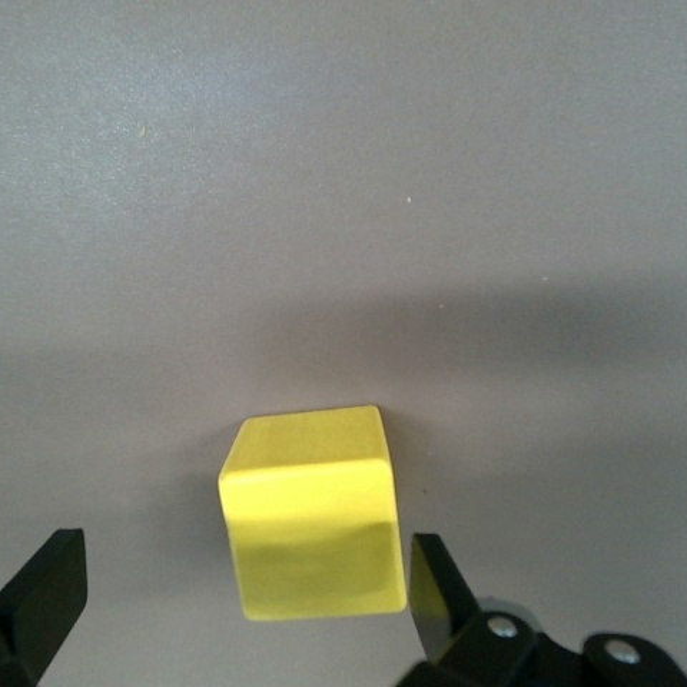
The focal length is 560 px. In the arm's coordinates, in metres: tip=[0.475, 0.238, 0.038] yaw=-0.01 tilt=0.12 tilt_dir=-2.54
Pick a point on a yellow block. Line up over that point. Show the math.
Yellow block: at (315, 517)
Going straight down, the gripper lands at: (253, 547)
Error right in the picture ≈ 0.019 m
Error up in the picture ≈ 0.016 m
Picture right, in the arm's axes = (cos(yaw), sin(yaw)) = (cos(-0.01), sin(-0.01)) = (1.000, -0.010)
Picture up, in the arm's axes = (-sin(yaw), cos(yaw)) = (0.010, 1.000)
Move = error right × picture right + error up × picture up = 0.019 × (1.000, -0.010) + 0.016 × (0.010, 1.000) = (0.019, 0.016) m
New position = tip + move = (0.475, 0.238) + (0.019, 0.016) = (0.494, 0.254) m
Length of the move = √(0.019² + 0.016²) = 0.025 m
Lined up before the move (within 0.02 m)? 0.025 ≥ 0.02, so no
